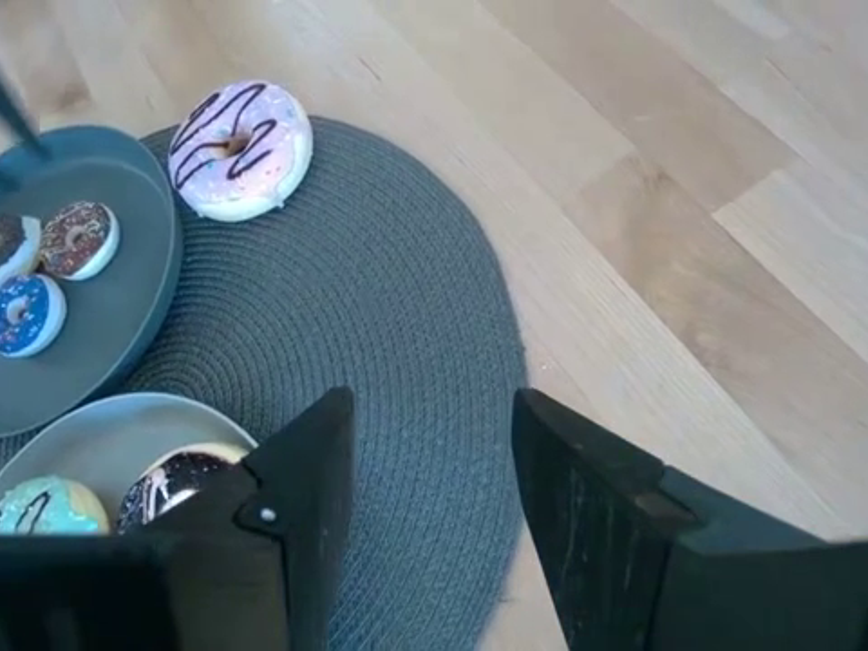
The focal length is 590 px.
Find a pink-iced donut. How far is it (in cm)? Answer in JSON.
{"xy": [239, 147], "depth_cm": 31.2}
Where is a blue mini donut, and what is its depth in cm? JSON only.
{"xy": [22, 317], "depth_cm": 33.2}
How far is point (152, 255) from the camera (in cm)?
33.7
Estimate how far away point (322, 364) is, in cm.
28.8
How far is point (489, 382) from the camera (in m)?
0.263
